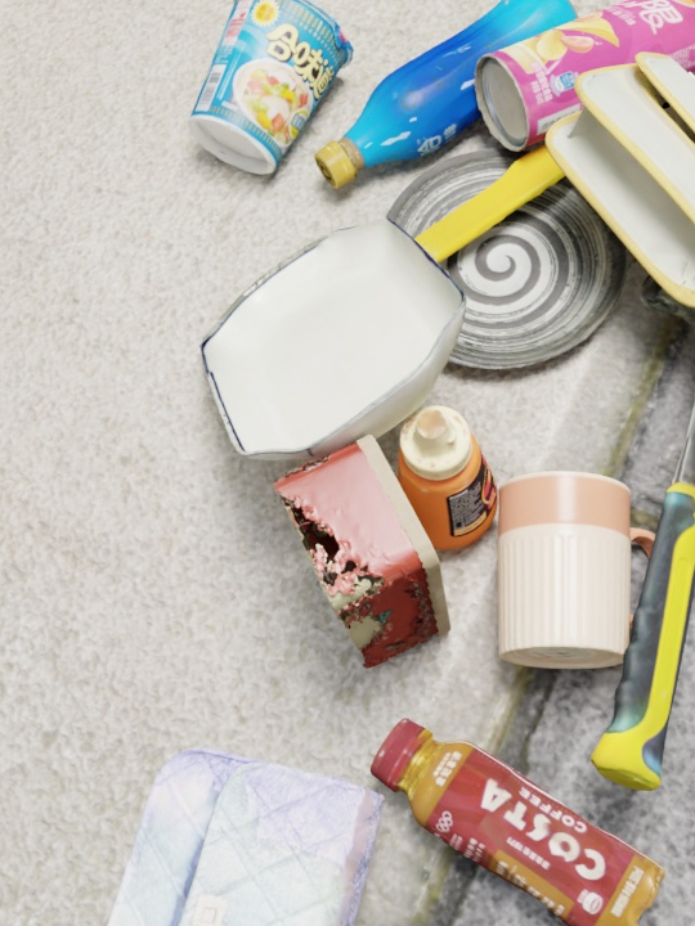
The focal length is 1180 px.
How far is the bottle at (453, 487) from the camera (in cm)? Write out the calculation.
Opposite edges: (414, 414), (478, 539)
True span ~ 8.5 cm
Span in the image = sqrt((478 - 414)**2 + (539 - 414)**2) = 140 px
Depth = focal length * true span / span in the image = 1180 * 8.5 / 140 = 71.6 cm
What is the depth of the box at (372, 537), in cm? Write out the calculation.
Opposite edges: (325, 458), (415, 646)
True span ~ 12.2 cm
Span in the image = sqrt((415 - 325)**2 + (646 - 458)**2) = 208 px
Depth = focal length * true span / span in the image = 1180 * 12.2 / 208 = 69.2 cm
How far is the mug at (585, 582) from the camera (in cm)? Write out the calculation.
Opposite edges: (575, 471), (575, 668)
True span ~ 12.2 cm
Span in the image = 668 - 471 = 197 px
Depth = focal length * true span / span in the image = 1180 * 12.2 / 197 = 73.1 cm
